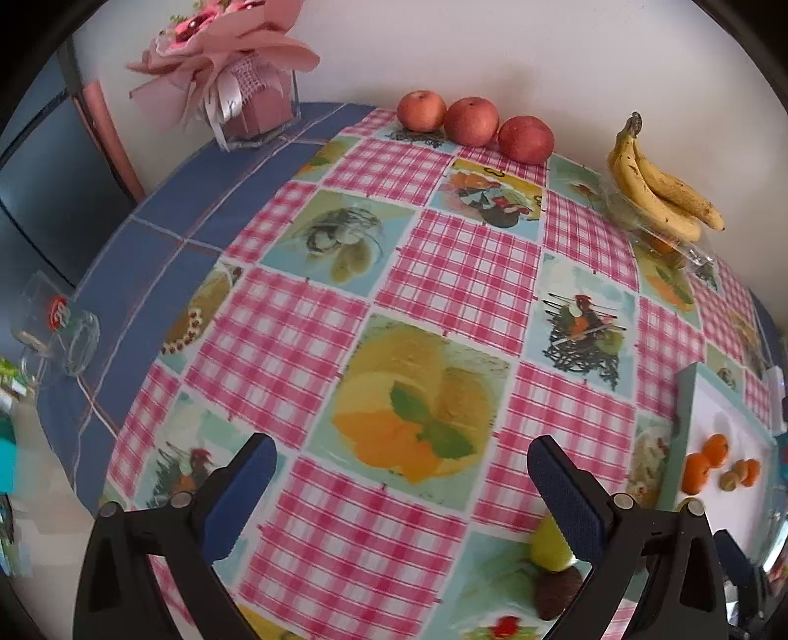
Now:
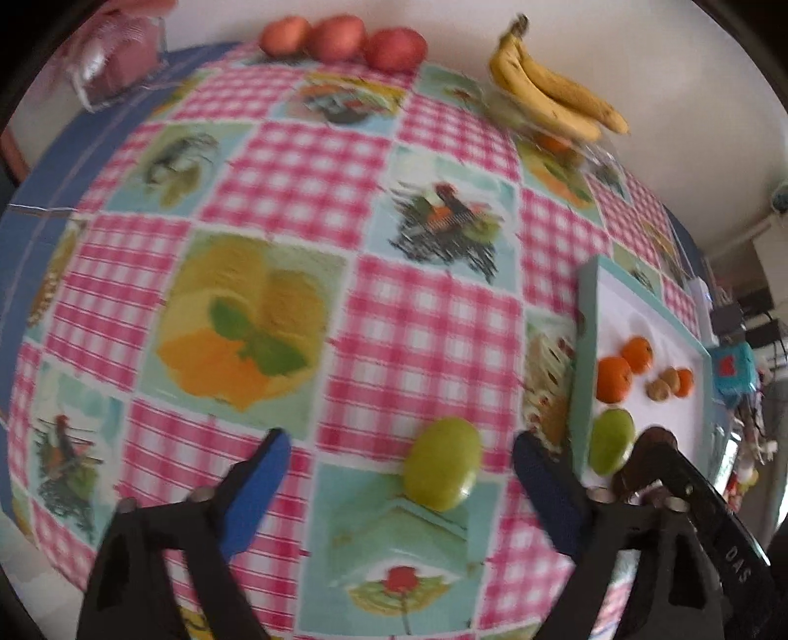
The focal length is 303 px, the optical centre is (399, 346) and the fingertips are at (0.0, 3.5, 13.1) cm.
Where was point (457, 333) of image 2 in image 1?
[587, 433]
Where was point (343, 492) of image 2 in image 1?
[483, 554]
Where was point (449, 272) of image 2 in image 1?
[586, 381]
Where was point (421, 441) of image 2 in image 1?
[548, 518]
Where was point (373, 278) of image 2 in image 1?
[529, 384]
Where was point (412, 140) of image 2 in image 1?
[555, 248]
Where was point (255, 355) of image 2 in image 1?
[431, 439]
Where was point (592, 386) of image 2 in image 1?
[679, 480]
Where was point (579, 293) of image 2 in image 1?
[678, 398]
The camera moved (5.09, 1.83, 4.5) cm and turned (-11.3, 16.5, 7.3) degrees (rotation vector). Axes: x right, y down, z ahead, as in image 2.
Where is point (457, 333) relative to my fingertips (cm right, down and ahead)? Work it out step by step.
In image 1: (587, 433)
Lens distortion: too large to triangulate
Depth ≈ 19.5 cm
Right of the camera = (x − centre x) × depth / focal length = (457 − 399) × 19.5 / 303 = 3.7 cm
Down from the camera = (y − centre y) × depth / focal length = (333 − 346) × 19.5 / 303 = -0.8 cm
Offset = (right, down, depth) − fingertips = (3.7, -0.8, 19.5) − (0.0, 3.5, 13.1) = (3.7, -4.3, 6.4) cm
If I closed now, would that point be between the fingertips? no
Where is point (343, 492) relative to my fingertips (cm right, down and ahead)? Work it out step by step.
In image 1: (483, 554)
Lens distortion: too large to triangulate
Depth ≈ 15.3 cm
Right of the camera ≈ -3.1 cm
Down from the camera ≈ 8.1 cm
Offset = (right, down, depth) − fingertips = (-3.1, 8.1, 15.3) − (0.0, 3.5, 13.1) = (-3.1, 4.6, 2.2) cm
If I closed now, would that point be between the fingertips? no
